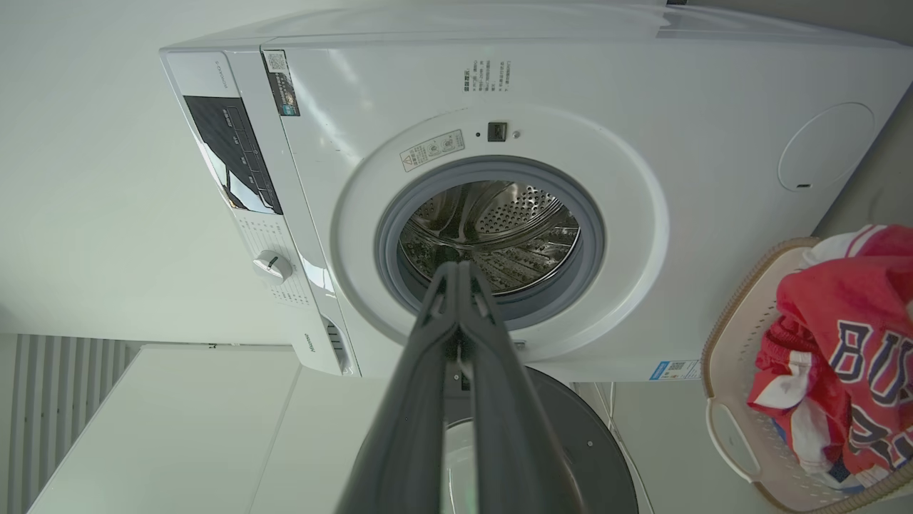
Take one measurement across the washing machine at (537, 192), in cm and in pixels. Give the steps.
Real size ≈ 80.8 cm
Opposite edges: (220, 192), (838, 192)
Size in pixels = 838 - 220 = 618 px
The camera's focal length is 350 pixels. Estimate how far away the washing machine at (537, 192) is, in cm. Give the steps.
Depth = focal length * real size / size in pixels = 350 * 80.8 / 618 = 45.8 cm
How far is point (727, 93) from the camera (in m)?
0.36
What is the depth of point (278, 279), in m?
0.55
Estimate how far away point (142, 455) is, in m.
1.10
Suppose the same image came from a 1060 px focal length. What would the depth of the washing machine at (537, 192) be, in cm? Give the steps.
Depth = focal length * real size / size in pixels = 1060 * 80.8 / 618 = 138.6 cm
